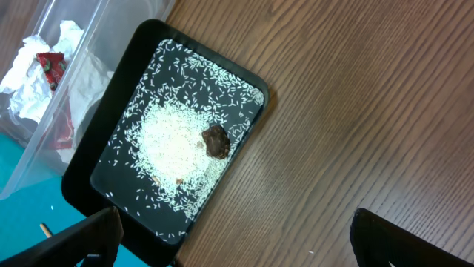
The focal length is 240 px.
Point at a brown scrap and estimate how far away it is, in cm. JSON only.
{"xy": [216, 141], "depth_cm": 30.3}
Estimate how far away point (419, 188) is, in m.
0.276
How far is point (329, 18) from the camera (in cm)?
28.8
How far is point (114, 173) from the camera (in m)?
0.352
